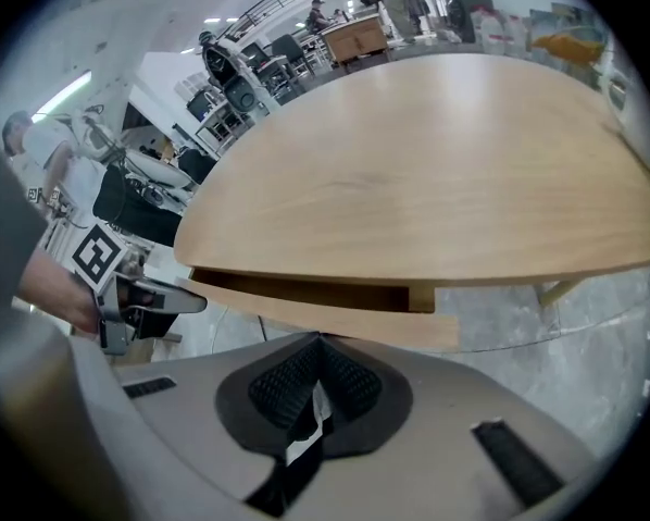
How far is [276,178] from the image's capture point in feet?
0.51

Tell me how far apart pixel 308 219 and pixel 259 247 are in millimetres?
46

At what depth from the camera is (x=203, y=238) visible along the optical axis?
0.18m

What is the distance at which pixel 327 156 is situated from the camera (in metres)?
0.14

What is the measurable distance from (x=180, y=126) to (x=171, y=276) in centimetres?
304.6

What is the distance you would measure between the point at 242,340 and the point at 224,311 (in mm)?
258

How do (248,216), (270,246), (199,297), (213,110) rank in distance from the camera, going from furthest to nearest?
(213,110) → (199,297) → (248,216) → (270,246)

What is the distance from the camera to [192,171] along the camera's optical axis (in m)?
1.69

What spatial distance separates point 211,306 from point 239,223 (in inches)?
42.97

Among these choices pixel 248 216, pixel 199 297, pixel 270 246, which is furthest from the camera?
pixel 199 297

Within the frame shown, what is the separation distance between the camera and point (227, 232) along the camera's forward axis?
154 millimetres

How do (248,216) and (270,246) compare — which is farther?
(248,216)

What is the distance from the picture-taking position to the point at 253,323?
723 mm

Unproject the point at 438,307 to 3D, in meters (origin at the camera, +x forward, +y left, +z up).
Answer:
(0.452, -0.353, -0.149)

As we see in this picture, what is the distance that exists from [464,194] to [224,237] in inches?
7.95

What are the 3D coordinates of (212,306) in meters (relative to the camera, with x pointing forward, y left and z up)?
(0.935, 0.735, -0.314)

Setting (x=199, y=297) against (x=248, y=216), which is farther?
(x=199, y=297)

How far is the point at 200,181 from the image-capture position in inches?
71.20

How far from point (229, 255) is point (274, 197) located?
0.224 feet

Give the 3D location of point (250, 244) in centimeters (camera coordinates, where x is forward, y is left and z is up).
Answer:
(12.9, 6.3, 1.3)

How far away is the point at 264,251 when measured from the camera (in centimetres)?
12.0

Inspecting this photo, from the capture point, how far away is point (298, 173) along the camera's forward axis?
0.471 feet

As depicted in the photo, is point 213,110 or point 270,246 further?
point 213,110
